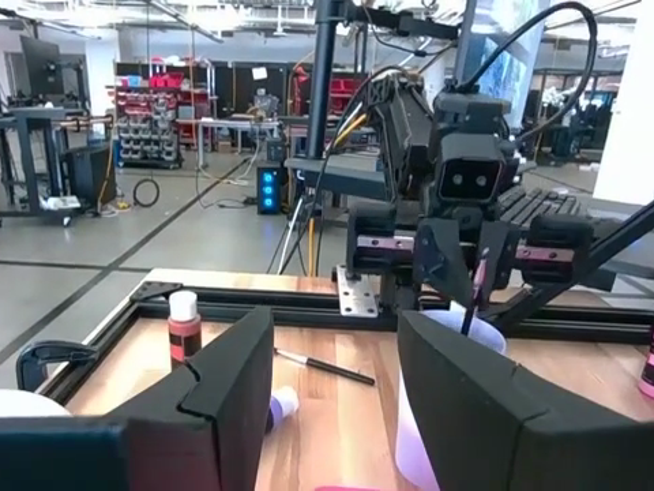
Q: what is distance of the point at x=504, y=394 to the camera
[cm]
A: That's 6.6 cm.
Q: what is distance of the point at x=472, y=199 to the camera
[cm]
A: The camera is 36.5 cm from the point at x=472, y=199.
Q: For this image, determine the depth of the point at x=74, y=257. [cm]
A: Approximately 298.0 cm.
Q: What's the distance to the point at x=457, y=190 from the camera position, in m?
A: Depth: 0.362 m.
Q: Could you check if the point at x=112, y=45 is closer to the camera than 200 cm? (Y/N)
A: N
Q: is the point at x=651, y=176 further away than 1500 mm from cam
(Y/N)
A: Y
